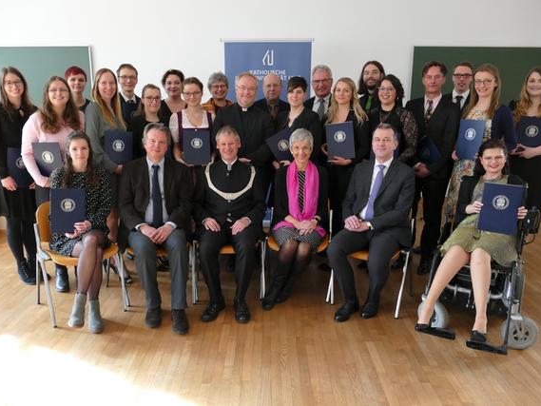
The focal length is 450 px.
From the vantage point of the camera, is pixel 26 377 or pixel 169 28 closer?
pixel 26 377

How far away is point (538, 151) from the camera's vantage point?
12.0 ft

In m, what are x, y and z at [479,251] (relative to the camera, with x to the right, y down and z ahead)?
(1.35, 0.31, 2.89)

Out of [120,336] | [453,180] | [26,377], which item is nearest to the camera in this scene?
[26,377]

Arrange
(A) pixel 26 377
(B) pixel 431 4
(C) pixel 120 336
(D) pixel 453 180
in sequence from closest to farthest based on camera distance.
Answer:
(A) pixel 26 377 → (C) pixel 120 336 → (D) pixel 453 180 → (B) pixel 431 4

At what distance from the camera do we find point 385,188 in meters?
3.35

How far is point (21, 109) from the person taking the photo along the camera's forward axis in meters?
3.63

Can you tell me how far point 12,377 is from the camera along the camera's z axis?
260cm

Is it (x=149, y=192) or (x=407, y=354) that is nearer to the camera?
(x=407, y=354)

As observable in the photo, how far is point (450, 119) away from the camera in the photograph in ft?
12.0

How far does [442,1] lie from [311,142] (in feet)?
12.6

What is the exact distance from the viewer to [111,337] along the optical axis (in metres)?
3.05

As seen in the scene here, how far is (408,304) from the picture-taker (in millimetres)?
3536

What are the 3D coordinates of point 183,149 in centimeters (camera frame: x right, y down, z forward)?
(-69, -42, 360)

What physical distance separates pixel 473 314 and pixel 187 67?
15.4 ft

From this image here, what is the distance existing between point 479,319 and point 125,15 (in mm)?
5521

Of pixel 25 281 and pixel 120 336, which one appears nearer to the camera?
pixel 120 336

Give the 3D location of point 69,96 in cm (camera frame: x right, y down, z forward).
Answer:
(-153, -81, 346)

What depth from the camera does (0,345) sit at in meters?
2.93

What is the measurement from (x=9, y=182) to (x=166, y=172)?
1.33m

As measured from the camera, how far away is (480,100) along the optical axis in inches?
141

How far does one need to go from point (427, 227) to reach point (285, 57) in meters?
3.14

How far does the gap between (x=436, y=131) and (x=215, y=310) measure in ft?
7.55
